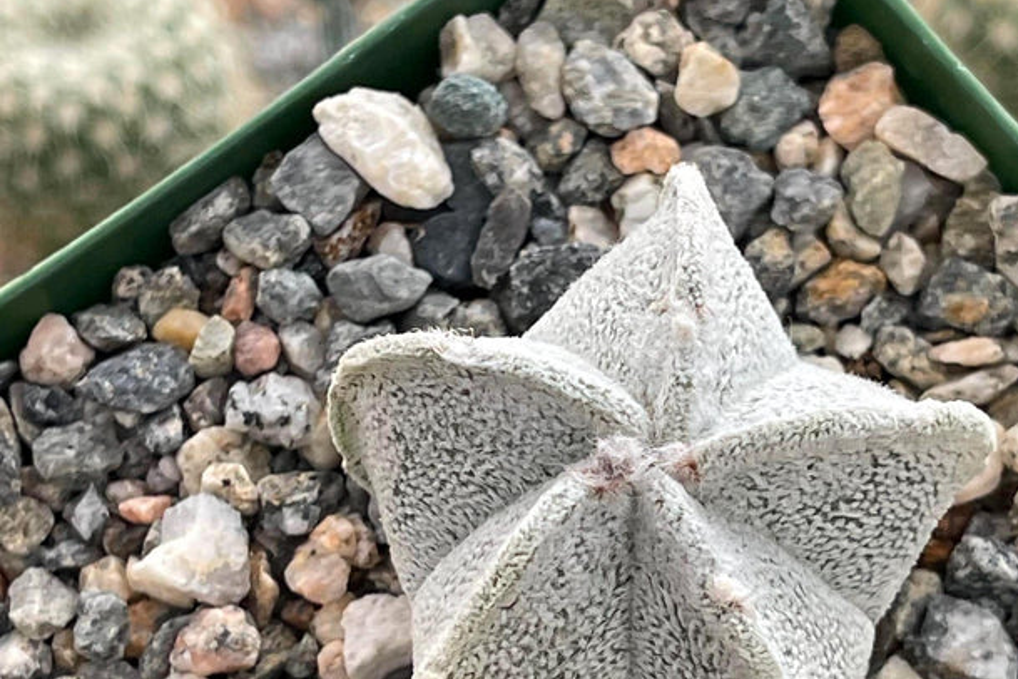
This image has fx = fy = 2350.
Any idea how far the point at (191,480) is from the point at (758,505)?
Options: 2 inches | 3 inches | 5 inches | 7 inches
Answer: 2 inches
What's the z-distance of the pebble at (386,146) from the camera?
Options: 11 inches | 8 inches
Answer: 8 inches
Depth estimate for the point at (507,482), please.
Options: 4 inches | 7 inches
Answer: 7 inches
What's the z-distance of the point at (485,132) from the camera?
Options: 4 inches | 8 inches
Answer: 8 inches
